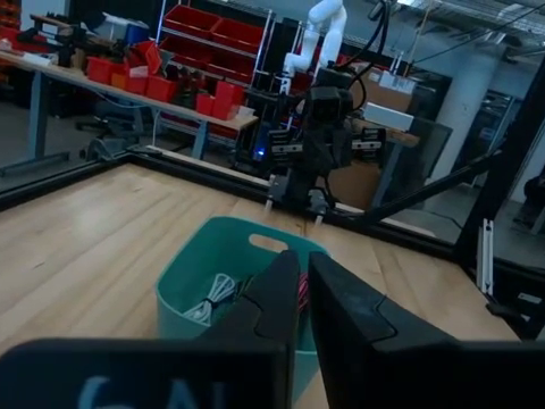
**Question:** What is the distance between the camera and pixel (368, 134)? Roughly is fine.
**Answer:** The depth at pixel (368, 134) is 0.60 m.

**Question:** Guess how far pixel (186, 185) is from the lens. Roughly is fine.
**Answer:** The z-distance from the camera to pixel (186, 185) is 0.75 m.

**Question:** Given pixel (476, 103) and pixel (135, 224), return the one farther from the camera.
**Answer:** Between pixel (476, 103) and pixel (135, 224), the more distant from the lens is pixel (476, 103).

